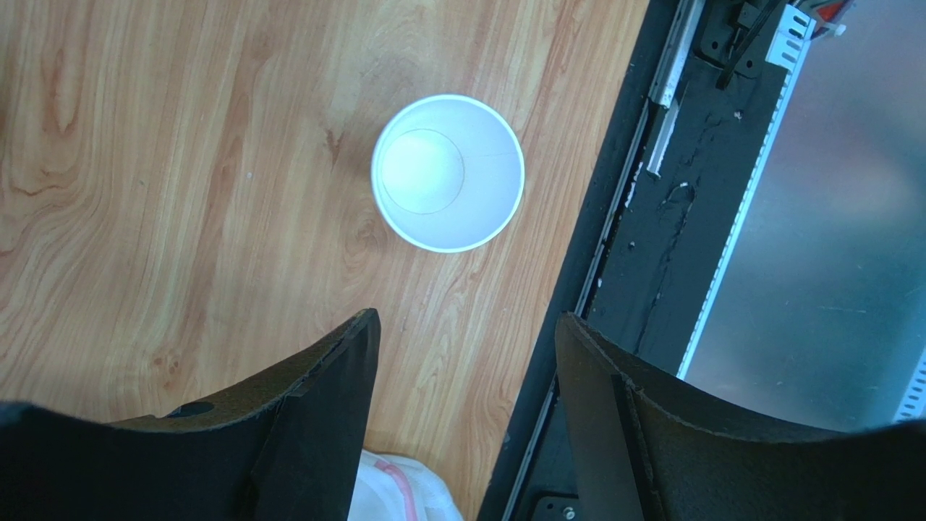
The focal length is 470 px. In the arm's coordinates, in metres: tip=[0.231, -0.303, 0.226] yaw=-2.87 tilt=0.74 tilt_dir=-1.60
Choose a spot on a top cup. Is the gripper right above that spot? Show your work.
Top cup: at (448, 158)
Where the gripper would land: (393, 240)
Error right in the picture ~ 0.042 m
Error up in the picture ~ 0.062 m
Picture right, in the arm's axes = (cos(yaw), sin(yaw)) = (cos(-2.87), sin(-2.87)) = (-0.963, -0.268)
Picture up, in the arm's axes = (-sin(yaw), cos(yaw)) = (0.268, -0.963)
Move = error right * picture right + error up * picture up = 0.042 * (-0.963, -0.268) + 0.062 * (0.268, -0.963) = (-0.024, -0.071) m
New position = tip + move = (0.231, -0.303) + (-0.024, -0.071) = (0.207, -0.374) m
Distance to move = sqrt((-0.024)**2 + (-0.071)**2) = 0.075 m
Lined up (within 0.02 m)? 0.075 >= 0.02, so no
